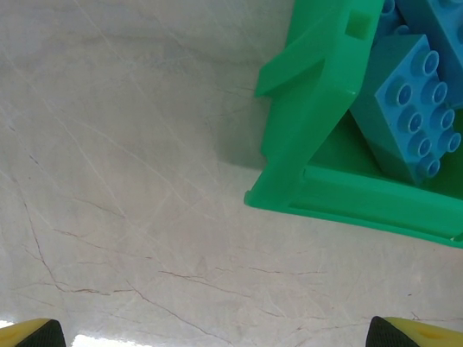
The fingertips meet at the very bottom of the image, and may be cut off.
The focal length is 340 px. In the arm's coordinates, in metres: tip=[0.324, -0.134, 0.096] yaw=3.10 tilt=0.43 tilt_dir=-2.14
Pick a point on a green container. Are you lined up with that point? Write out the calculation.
Green container: at (322, 173)
Spot straight below the gripper: (179, 265)
Gap right in the image: about 0.049 m
Gap up in the image: about 0.045 m
Image right, in the arm's axes = (cos(yaw), sin(yaw)) = (cos(3.10), sin(3.10)) = (-0.999, 0.042)
Image up, in the arm's axes = (-sin(yaw), cos(yaw)) = (-0.042, -0.999)
Move = gap right * image right + gap up * image up = 0.049 * (-0.999, 0.042) + 0.045 * (-0.042, -0.999) = (-0.051, -0.043) m
Target = tip + move = (0.324, -0.134) + (-0.051, -0.043) = (0.273, -0.177) m
Length of the move = sqrt((-0.051)^2 + (-0.043)^2) = 0.067 m
Lined up (within 0.02 m)? 0.067 >= 0.02, so no
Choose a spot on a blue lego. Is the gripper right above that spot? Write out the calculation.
Blue lego: at (402, 116)
Spot straight below the gripper: (179, 265)
Gap right in the image: about 0.088 m
Gap up in the image: about 0.069 m
Image right, in the arm's axes = (cos(yaw), sin(yaw)) = (cos(3.10), sin(3.10)) = (-0.999, 0.042)
Image up, in the arm's axes = (-sin(yaw), cos(yaw)) = (-0.042, -0.999)
Move = gap right * image right + gap up * image up = 0.088 * (-0.999, 0.042) + 0.069 * (-0.042, -0.999) = (-0.091, -0.065) m
Target = tip + move = (0.324, -0.134) + (-0.091, -0.065) = (0.233, -0.199) m
Length of the move = sqrt((-0.091)^2 + (-0.065)^2) = 0.112 m
Lined up (within 0.02 m)? 0.112 >= 0.02, so no
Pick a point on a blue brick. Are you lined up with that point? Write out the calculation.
Blue brick: at (391, 22)
Spot straight below the gripper: (179, 265)
Gap right in the image: about 0.090 m
Gap up in the image: about 0.111 m
Image right, in the arm's axes = (cos(yaw), sin(yaw)) = (cos(3.10), sin(3.10)) = (-0.999, 0.042)
Image up, in the arm's axes = (-sin(yaw), cos(yaw)) = (-0.042, -0.999)
Move = gap right * image right + gap up * image up = 0.090 * (-0.999, 0.042) + 0.111 * (-0.042, -0.999) = (-0.095, -0.107) m
Target = tip + move = (0.324, -0.134) + (-0.095, -0.107) = (0.229, -0.241) m
Length of the move = sqrt((-0.095)^2 + (-0.107)^2) = 0.143 m
Lined up (within 0.02 m)? 0.143 >= 0.02, so no
